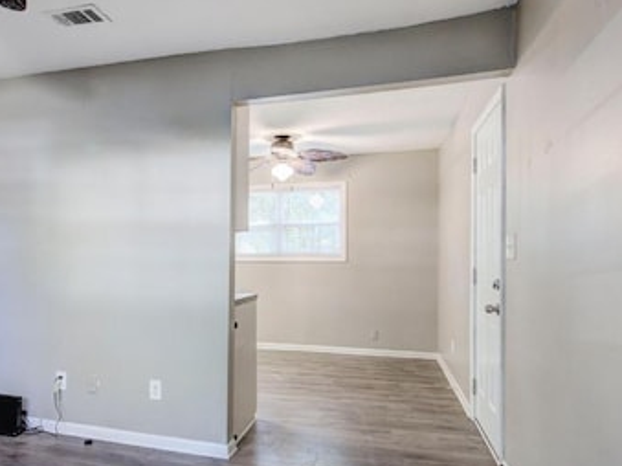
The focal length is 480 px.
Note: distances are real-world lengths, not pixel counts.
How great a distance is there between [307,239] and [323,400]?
112 inches

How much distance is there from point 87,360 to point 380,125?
363cm

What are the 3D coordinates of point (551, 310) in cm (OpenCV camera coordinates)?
(96, 33, 223)

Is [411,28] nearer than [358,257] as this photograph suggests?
Yes

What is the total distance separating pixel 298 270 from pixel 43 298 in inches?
155

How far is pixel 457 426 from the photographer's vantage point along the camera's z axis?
12.5 feet

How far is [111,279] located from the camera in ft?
10.2

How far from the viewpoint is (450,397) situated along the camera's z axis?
4.64 m

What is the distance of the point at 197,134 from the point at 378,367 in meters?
3.76

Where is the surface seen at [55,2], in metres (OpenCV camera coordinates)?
(-1.32, -1.19, 2.36)

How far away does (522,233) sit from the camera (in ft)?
8.78

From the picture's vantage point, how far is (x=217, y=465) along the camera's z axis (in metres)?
2.80

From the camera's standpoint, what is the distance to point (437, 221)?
6452mm

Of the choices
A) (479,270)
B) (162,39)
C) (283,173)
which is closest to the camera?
(162,39)

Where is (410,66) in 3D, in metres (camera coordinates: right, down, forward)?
(0.51, -0.92, 2.94)

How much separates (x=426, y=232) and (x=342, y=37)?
386 centimetres

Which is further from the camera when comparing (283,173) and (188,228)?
(283,173)

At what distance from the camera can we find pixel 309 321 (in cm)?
660

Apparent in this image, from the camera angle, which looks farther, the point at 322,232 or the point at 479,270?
the point at 322,232

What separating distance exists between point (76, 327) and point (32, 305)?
0.41 metres

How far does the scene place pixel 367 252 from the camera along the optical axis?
259 inches

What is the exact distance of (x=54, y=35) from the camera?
2.71 m

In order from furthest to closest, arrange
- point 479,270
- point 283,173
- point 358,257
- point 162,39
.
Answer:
1. point 358,257
2. point 283,173
3. point 479,270
4. point 162,39
